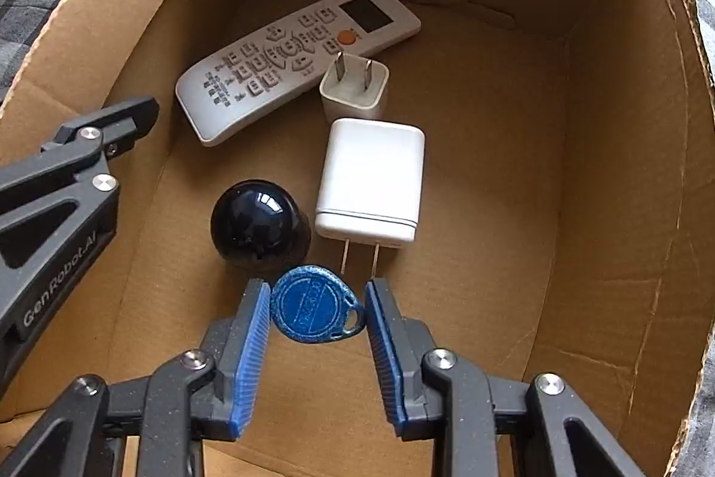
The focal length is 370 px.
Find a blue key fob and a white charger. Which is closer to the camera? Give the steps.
Blue key fob: at (316, 313), depth: about 11.6 cm
White charger: at (370, 178), depth: about 14.8 cm
Comparison: 11.6 < 14.8
Answer: blue key fob
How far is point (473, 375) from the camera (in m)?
0.071
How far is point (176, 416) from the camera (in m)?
0.058
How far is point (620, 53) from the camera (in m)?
0.114
